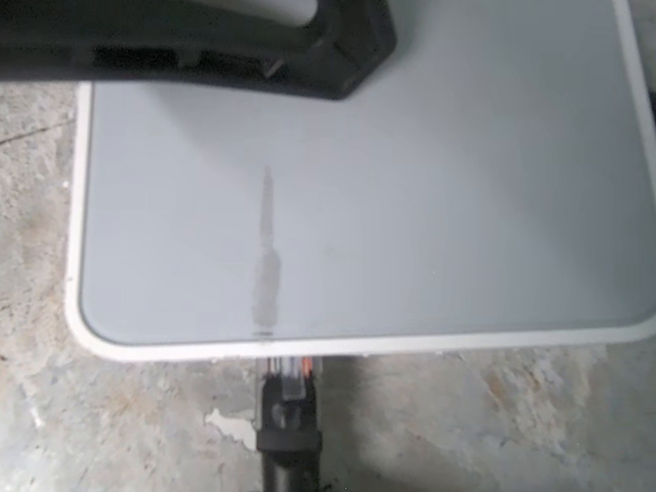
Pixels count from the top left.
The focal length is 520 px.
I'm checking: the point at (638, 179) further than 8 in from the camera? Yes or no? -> No.
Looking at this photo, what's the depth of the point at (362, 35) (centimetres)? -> Close to 8.7 cm.
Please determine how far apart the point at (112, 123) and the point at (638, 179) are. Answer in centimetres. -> About 9.4 cm apart.
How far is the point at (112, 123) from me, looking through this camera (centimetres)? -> Estimated at 9.2 cm.
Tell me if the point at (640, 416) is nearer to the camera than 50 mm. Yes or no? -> No.
